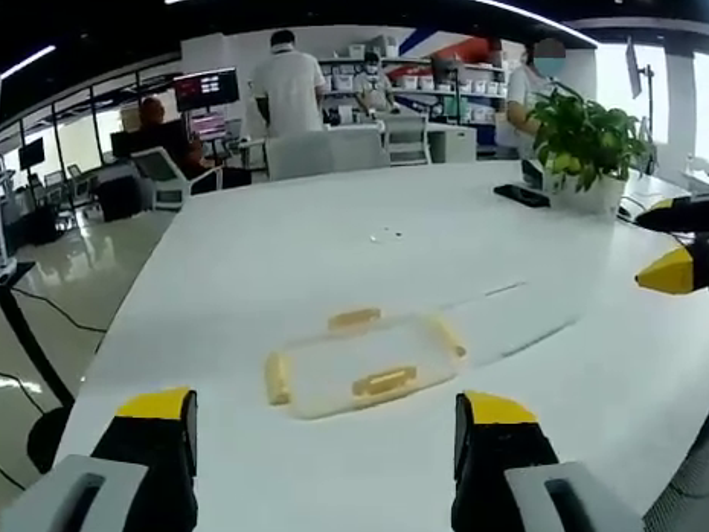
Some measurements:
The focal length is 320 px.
* **true distance the white table near (304,250) to the potted plant near (581,147) (m):** 0.71
* **estimated depth of the spot at pixel (151,66) (m):** 4.05
* **measured depth of the white table near (304,250) (m):** 0.57
* **camera depth of the potted plant near (581,147) (m):** 0.61
* **spatial distance the spot at pixel (432,142) to the spot at pixel (381,168) (m):** 2.47
* **depth to the spot at pixel (381,168) (m):** 1.15
* **range to the spot at pixel (98,191) (m):** 3.16
* **distant one of the spot at pixel (432,142), the spot at pixel (170,186):** spot at pixel (432,142)
